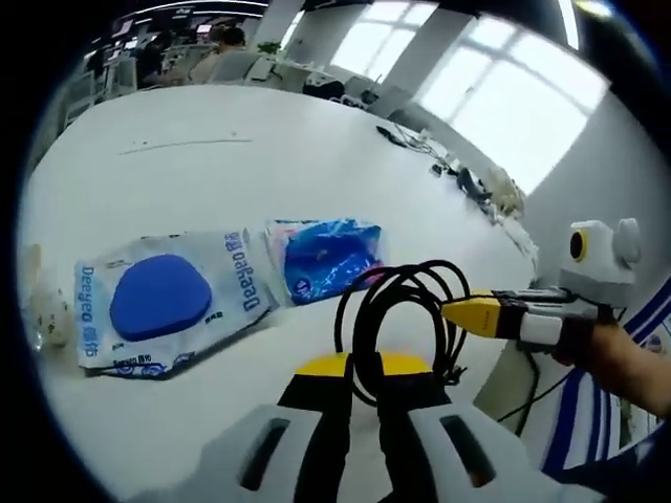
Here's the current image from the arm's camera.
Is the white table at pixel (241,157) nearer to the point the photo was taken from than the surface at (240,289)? No
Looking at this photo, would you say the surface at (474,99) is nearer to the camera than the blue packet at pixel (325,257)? No
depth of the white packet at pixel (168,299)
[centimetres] Roughly 14 cm
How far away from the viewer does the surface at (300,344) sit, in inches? Roughly 7 in
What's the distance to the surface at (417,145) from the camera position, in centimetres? Roughly 99 cm
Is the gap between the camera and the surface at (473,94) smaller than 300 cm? Yes
